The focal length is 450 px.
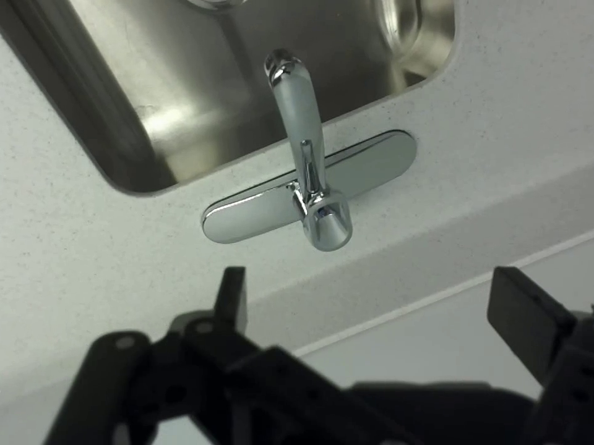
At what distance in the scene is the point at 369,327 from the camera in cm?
55.1

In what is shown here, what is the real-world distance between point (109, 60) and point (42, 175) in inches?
6.58

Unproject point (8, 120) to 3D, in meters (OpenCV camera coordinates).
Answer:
(-0.253, -0.089, 0.388)

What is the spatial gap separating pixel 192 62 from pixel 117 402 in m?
0.520

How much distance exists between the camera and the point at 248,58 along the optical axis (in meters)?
0.560

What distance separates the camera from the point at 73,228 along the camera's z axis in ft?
1.541

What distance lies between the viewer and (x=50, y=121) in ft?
1.304

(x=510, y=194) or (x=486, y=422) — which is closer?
(x=486, y=422)

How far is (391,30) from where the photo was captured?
0.558m

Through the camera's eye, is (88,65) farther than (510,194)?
No

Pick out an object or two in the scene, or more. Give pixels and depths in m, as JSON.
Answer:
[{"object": "steel sink", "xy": [202, 111], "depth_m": 0.577}]

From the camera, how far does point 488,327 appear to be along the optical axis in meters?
0.515

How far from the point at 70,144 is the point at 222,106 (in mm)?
214

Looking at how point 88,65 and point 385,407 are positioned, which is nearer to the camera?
point 385,407

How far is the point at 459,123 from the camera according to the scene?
0.514 m

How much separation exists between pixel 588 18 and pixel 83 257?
1.922 ft

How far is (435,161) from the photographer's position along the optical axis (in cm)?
53.8

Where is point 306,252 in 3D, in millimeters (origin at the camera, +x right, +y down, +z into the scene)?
(12, 38, 577)
